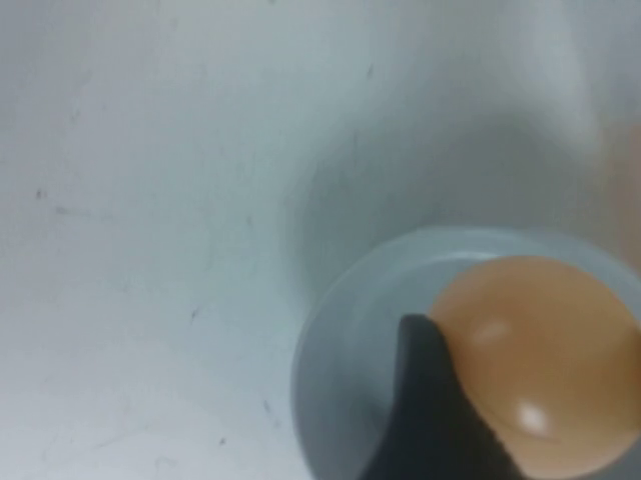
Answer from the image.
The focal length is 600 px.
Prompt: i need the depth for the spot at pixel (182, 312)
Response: 25.1 centimetres

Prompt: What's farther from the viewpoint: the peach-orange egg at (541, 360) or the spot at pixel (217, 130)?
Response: the spot at pixel (217, 130)

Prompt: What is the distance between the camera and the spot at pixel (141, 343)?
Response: 25.5 centimetres

